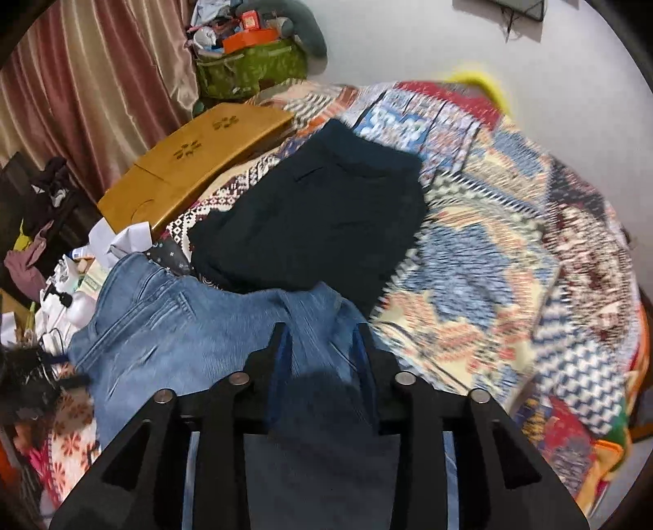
In the comparison between the surface at (220,91) and the surface at (311,278), the closer to the camera is the surface at (311,278).
Between the surface at (391,129) and the surface at (485,438), the one closer to the camera is the surface at (485,438).
The distance from the camera to the surface at (261,250) is 0.255 metres.
In this image, the depth of the surface at (335,263) is roughly 0.213 metres.
The surface at (185,242) is at a depth of 0.317 metres.
